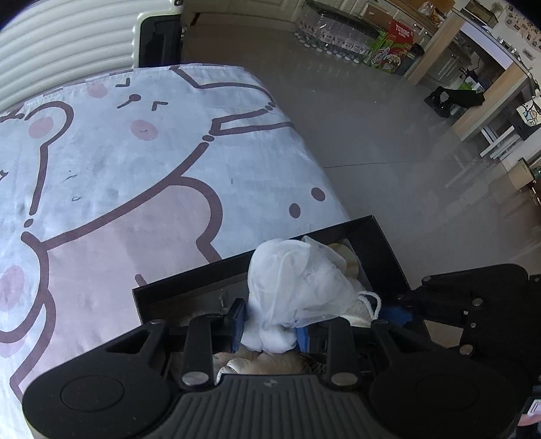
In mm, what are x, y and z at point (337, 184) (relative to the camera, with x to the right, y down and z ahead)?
(160, -145, 568)

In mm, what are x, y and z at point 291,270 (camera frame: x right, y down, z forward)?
(11, 12, 124)

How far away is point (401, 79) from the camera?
49.14 inches

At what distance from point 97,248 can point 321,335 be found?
0.203 m

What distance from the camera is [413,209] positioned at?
637mm

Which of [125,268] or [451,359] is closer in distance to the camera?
[451,359]

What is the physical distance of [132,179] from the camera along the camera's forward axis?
22.7 cm

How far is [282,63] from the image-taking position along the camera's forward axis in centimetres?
78.1

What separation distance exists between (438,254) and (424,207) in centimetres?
15.4

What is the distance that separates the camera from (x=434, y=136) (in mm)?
971

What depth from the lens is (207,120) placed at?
0.953 feet

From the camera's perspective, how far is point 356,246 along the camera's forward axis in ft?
0.776

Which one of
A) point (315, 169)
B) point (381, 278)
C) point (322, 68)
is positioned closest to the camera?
point (381, 278)

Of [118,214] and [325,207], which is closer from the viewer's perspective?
[118,214]

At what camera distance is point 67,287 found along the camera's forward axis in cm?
16.7

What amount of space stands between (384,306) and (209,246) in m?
0.156

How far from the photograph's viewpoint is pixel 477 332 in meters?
0.091

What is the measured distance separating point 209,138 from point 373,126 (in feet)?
2.341

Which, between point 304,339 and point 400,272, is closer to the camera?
point 304,339

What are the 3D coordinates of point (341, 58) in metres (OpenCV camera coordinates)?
(0.381, -0.991, 1.019)

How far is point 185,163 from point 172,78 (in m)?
0.188

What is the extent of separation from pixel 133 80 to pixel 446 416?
1.488ft

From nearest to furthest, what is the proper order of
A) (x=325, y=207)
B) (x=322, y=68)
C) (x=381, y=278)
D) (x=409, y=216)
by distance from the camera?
(x=381, y=278) → (x=325, y=207) → (x=409, y=216) → (x=322, y=68)
